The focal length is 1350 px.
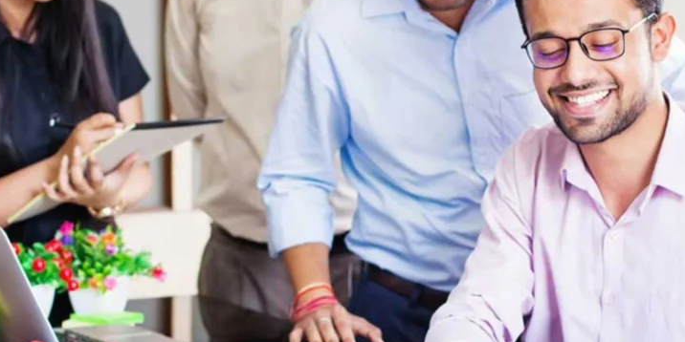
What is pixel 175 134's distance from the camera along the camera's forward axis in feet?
8.37

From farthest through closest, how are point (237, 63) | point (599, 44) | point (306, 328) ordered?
point (237, 63), point (306, 328), point (599, 44)

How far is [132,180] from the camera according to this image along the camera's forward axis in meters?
2.90

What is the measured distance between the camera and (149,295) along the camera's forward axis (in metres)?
4.59

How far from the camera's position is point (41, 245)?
2463 millimetres

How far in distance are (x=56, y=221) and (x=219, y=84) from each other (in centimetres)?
90

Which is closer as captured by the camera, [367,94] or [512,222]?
[512,222]

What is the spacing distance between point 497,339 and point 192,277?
2.79 m

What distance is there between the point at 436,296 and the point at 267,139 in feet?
3.58

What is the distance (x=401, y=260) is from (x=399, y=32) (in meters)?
0.44

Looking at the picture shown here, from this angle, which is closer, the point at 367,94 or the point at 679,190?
the point at 679,190

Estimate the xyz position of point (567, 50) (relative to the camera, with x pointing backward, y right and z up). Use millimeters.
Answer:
(-1981, 329, 177)

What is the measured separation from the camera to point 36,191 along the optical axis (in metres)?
2.67

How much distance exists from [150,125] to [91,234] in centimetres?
24

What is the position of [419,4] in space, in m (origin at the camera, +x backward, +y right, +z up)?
(-2.56, 0.15, 0.32)

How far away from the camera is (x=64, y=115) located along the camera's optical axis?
2.80 meters

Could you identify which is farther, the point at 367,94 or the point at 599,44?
the point at 367,94

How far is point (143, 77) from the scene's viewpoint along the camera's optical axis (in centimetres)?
304

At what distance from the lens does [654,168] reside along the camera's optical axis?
6.60 feet

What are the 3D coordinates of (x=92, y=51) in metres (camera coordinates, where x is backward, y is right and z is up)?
(-2.83, -0.53, 0.25)

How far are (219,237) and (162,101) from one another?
1.07 metres

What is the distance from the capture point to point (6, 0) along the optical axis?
2.80 meters

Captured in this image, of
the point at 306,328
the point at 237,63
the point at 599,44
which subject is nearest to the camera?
the point at 599,44
